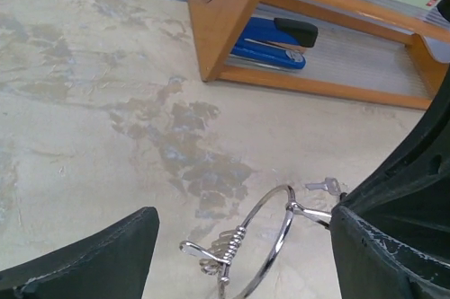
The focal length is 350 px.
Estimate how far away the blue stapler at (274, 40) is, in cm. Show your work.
Physical span ≈ 6.4 cm
Edges: (270, 65), (279, 18)
Apparent span = √((279 − 270)² + (65 − 18)²) = 48 px
Distance = focal length × physical span ÷ apparent span = 350 × 6.4 ÷ 48 = 46.7 cm
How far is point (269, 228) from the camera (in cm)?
38.2
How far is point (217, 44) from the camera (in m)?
0.395
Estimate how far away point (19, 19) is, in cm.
36.1
